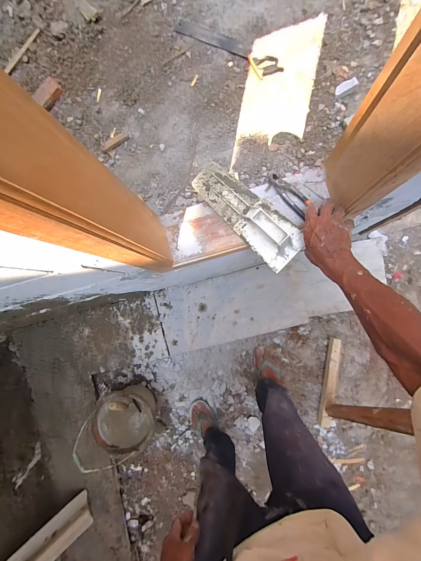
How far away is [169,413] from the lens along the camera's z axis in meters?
1.325

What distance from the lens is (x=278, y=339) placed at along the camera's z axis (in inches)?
49.64

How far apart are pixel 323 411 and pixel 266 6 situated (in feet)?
6.404

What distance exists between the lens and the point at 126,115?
1.390 meters

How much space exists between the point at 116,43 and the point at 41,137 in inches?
63.09

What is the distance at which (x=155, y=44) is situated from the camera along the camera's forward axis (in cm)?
134.9

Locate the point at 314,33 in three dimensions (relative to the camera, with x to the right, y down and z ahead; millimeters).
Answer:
(488, -1156, 1256)

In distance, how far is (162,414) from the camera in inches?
52.13

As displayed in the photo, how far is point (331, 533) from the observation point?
39.7 cm

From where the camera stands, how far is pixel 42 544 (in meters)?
1.050

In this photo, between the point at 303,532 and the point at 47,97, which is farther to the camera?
the point at 47,97

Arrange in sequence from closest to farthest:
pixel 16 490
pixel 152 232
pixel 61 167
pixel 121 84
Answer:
pixel 61 167, pixel 152 232, pixel 16 490, pixel 121 84

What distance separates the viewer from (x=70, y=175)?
0.883 ft

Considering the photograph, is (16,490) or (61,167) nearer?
(61,167)

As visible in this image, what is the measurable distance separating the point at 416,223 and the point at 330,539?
1.273m

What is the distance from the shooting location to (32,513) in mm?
1117

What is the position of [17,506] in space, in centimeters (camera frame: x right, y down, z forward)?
(-79.5, 93.2, 108.4)

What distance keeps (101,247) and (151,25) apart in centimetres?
159.3

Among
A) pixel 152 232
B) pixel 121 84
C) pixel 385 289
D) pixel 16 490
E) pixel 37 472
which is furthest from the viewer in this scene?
pixel 121 84

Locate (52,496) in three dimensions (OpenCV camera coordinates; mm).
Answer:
(-727, 999, 1215)

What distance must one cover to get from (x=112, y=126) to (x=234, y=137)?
2.147ft

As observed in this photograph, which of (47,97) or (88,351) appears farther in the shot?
(47,97)

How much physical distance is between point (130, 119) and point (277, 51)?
784mm
